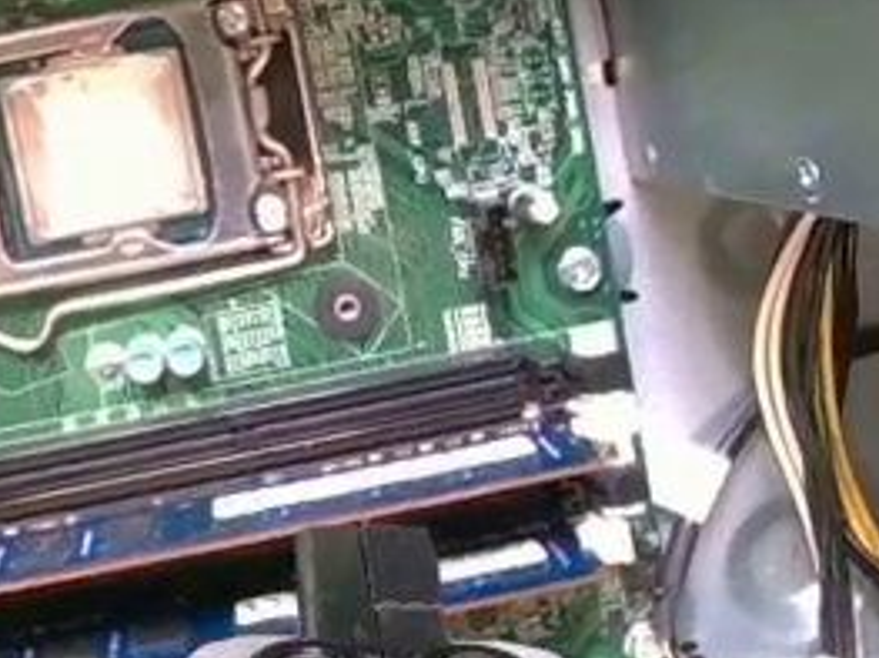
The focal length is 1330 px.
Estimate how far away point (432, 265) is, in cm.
24.3
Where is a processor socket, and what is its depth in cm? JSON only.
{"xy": [121, 158], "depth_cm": 23.5}
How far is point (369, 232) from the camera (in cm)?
24.2
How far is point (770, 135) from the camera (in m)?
0.187
